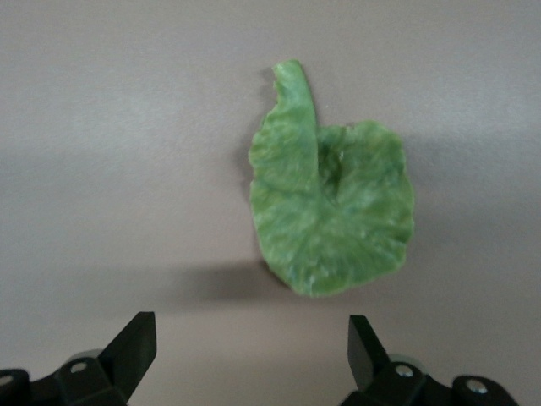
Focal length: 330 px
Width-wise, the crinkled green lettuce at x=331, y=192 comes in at 101 millimeters.
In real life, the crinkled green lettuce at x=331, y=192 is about 148 millimeters long.
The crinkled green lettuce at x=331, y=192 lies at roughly 215 millimeters from the camera.
